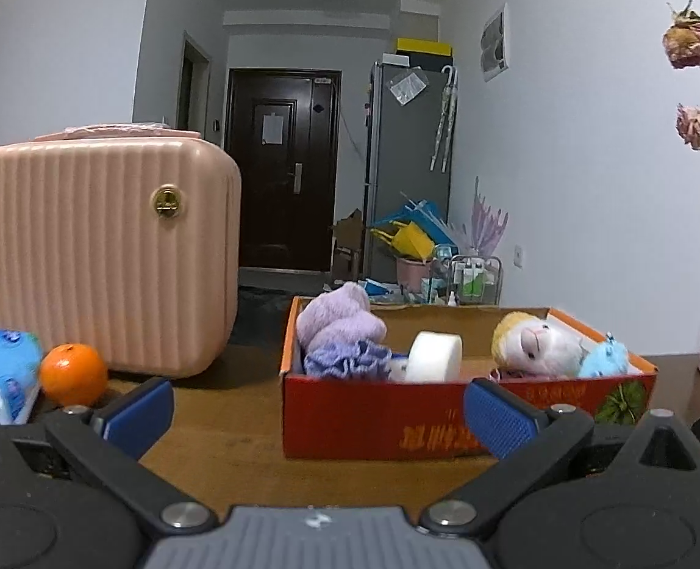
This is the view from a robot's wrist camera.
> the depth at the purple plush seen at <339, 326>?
about 14.3 in
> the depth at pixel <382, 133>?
about 113.0 in
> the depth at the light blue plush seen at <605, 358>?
about 13.5 in
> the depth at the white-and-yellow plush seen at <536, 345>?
about 14.1 in
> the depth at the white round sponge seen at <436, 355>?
about 12.7 in
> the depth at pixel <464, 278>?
about 76.5 in
